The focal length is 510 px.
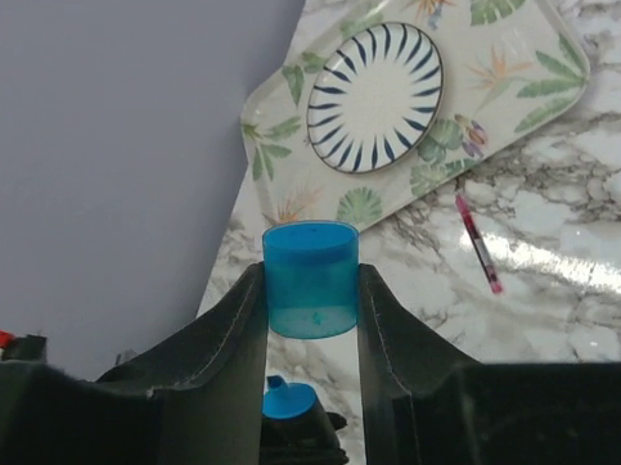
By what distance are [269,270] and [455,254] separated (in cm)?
44.3

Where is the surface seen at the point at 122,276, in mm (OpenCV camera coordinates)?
(-267, 62, 734)

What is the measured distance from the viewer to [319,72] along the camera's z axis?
28.39 inches

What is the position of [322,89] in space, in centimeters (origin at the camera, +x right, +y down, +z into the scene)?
(1.7, -20.0, 69.6)

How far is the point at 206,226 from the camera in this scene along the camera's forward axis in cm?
81.1

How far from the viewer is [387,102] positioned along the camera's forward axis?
24.52 inches

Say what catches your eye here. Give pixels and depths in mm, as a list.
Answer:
- striped plate [377,96]: 634 mm
- blue cap [310,280]: 133 mm
- thin red pen [477,242]: 527 mm

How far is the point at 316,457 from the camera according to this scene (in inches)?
10.72

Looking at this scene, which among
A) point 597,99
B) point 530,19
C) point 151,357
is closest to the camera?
point 151,357

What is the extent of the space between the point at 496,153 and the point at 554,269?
139 millimetres

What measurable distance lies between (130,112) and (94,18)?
0.396 ft

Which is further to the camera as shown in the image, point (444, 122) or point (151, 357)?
point (444, 122)

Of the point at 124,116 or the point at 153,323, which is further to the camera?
the point at 153,323

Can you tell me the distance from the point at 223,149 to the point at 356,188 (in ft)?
0.847

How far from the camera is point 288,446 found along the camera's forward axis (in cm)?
27.1

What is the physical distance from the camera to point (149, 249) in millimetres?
753

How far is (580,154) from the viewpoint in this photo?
47.9cm

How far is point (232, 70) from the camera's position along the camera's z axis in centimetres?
76.4
